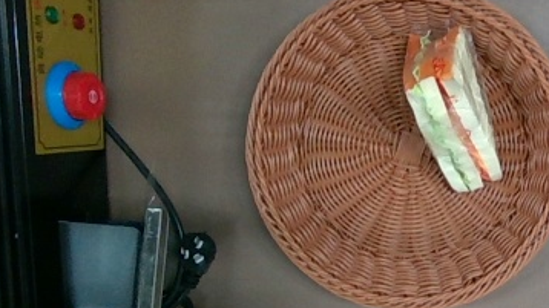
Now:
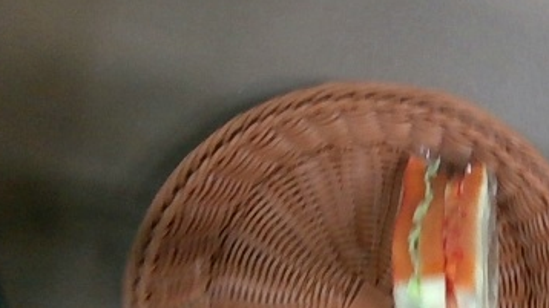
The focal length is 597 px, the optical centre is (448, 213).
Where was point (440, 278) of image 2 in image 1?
[432, 78]
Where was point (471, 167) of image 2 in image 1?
[451, 28]
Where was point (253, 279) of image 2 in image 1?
[328, 151]
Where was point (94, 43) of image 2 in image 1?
[193, 20]
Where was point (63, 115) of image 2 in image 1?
[184, 73]
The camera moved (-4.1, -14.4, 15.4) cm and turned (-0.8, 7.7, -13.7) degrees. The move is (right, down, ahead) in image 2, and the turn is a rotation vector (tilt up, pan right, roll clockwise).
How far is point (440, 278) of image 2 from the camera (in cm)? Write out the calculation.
In image 1: (432, 78)
Lens distortion: small
Corrected for the turn = (432, 78) rotated by (0.8, -7.7, 13.7) degrees = (386, 58)
Disparity in y = 58 - 278 = -220 px
Pixels from centre = 58 - 213 = -155 px
Depth = (focal length × move down - pixels from centre × move ahead) / disparity = (597 × (-14.4) - (-155) × 15.4) / (-220) = (-8596.8 - (-2387)) / (-220) = -6209.8 / (-220) = 28.2 cm
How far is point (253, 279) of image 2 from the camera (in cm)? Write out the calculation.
In image 1: (328, 151)
Lens distortion: small
Corrected for the turn = (328, 151) rotated by (0.8, -7.7, 13.7) degrees = (262, 103)
Disparity in y = 103 - 279 = -176 px
Pixels from centre = 103 - 213 = -110 px
Depth = (focal length × move down - pixels from centre × move ahead) / disparity = (597 × (-14.4) - (-110) × 15.4) / (-176) = (-8596.8 - (-1694)) / (-176) = -6902.8 / (-176) = 39.2 cm
